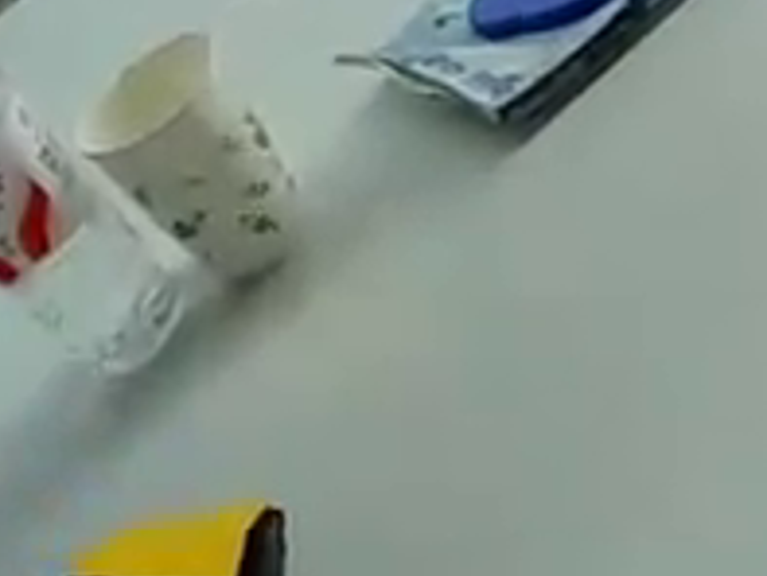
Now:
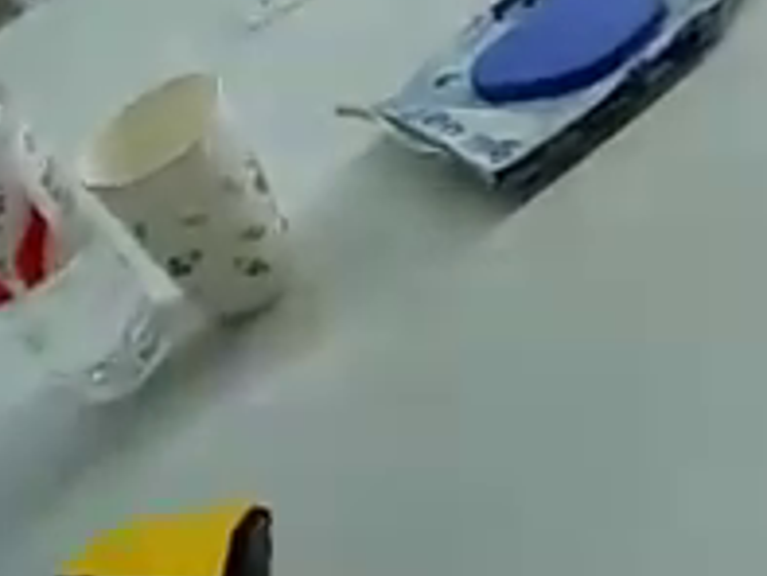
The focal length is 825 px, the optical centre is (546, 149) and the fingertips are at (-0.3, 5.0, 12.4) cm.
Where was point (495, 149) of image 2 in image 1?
[497, 85]
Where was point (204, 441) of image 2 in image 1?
[219, 409]
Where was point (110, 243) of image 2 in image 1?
[114, 211]
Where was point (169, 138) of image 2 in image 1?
[165, 99]
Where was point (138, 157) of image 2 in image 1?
[135, 121]
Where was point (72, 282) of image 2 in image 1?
[78, 253]
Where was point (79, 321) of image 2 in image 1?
[89, 293]
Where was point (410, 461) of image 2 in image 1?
[426, 415]
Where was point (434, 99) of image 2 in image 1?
[433, 40]
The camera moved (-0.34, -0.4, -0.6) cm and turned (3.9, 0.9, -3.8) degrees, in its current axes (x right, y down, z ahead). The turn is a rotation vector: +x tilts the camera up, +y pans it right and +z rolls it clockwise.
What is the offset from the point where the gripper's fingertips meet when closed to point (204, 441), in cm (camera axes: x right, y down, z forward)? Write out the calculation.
In image 1: (219, 409)
Lens distortion: too large to triangulate
Depth by eye ≈ 26.1 cm
Right of the camera ≈ -12.1 cm
Down from the camera ≈ 10.4 cm
Offset = (right, down, depth) − fingertips = (-12.1, 10.4, 26.1) − (-0.3, 5.0, 12.4) = (-11.8, 5.4, 13.7) cm
Between the fingers? no
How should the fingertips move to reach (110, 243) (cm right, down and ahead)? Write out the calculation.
In image 1: (114, 211)
Lens distortion: too large to triangulate
Depth by eye ≈ 28.8 cm
Right of the camera ≈ -17.0 cm
Down from the camera ≈ 3.7 cm
Offset = (right, down, depth) − fingertips = (-17.0, 3.7, 28.8) − (-0.3, 5.0, 12.4) = (-16.7, -1.3, 16.4) cm
Between the fingers? no
